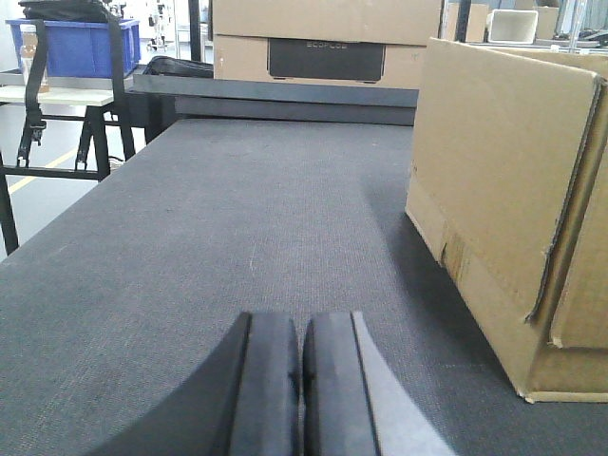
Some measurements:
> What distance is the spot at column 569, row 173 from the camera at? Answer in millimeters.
The spot at column 569, row 173 sits about 243 millimeters away.
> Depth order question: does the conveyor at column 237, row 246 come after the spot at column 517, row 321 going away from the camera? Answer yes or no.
Yes
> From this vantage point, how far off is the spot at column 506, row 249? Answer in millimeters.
Close to 310 millimeters.
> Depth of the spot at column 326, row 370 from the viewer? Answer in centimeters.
8.2 centimeters, roughly.
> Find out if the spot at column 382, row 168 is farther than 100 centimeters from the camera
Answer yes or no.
No
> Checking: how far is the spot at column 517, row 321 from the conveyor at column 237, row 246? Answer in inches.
About 10.5 inches, straight-line.
